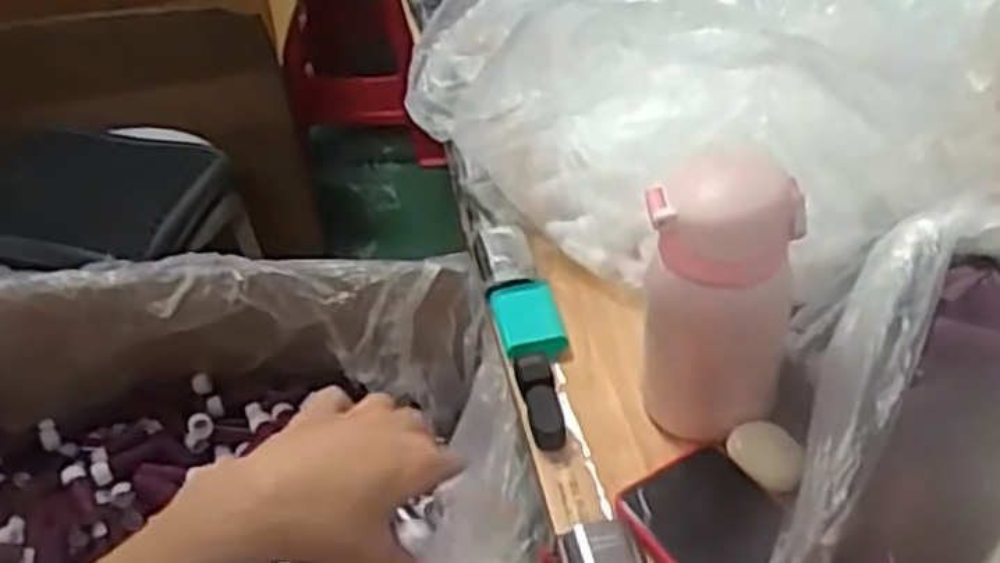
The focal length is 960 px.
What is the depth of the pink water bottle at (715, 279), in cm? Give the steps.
Edges: (722, 153), (720, 442)
Physical span ≈ 16.1 cm
Apparent span = √((722 − 720)² + (442 − 153)²) = 289 px
Distance = focal length × physical span ÷ apparent span = 960 × 16.1 ÷ 289 = 53.5 cm
